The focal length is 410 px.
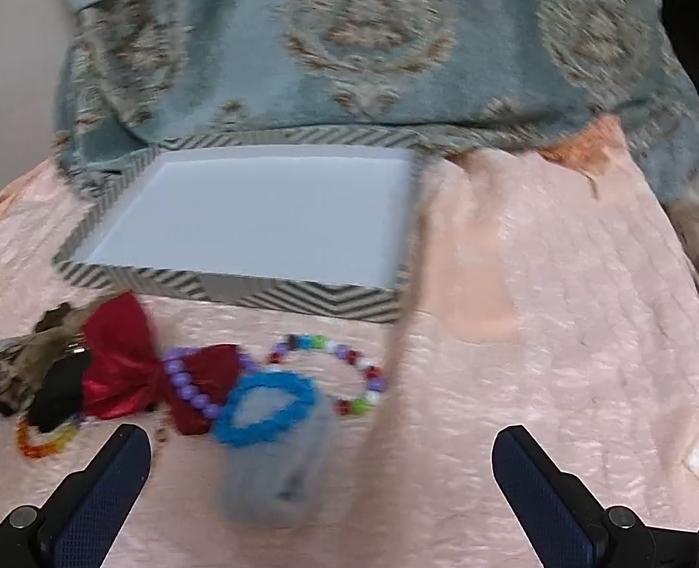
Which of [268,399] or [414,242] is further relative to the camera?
[414,242]

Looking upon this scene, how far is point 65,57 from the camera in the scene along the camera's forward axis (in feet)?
1.378

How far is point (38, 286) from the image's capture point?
0.339 m

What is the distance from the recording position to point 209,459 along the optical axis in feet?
0.704

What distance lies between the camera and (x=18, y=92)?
0.486m

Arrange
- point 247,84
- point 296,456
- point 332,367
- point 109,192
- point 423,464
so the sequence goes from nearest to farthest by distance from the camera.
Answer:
1. point 296,456
2. point 423,464
3. point 332,367
4. point 109,192
5. point 247,84

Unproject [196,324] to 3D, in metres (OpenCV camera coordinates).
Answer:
(-0.117, 0.031, 0.295)

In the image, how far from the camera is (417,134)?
0.416 m

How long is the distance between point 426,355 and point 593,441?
0.123 metres

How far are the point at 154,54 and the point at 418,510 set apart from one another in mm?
596

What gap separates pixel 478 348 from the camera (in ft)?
0.866

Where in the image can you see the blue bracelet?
[268, 406]

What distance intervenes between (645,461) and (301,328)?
25.5cm

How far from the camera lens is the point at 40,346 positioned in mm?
221

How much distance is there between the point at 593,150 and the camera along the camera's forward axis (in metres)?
0.408

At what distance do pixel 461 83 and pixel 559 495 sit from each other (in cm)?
46.6

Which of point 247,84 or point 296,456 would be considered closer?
point 296,456

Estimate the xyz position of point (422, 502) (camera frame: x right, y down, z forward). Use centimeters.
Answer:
(3.9, 11.1, 18.5)
